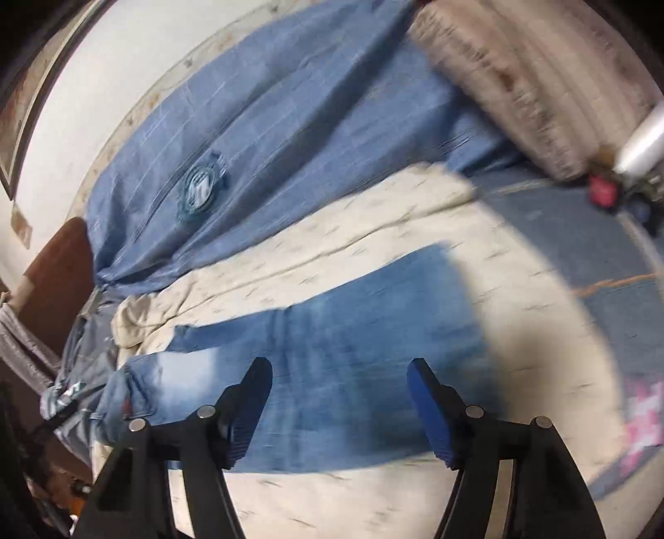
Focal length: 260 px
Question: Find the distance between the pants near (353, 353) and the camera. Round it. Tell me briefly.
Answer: Maybe 9 in.

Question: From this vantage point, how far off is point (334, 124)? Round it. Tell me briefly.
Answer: 14 in from the camera.

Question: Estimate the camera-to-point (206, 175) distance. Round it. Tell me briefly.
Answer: The camera is 17 in from point (206, 175).

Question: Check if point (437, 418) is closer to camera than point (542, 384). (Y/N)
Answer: Y

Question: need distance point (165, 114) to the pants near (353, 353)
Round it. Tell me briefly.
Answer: Around 24 in, point to point.

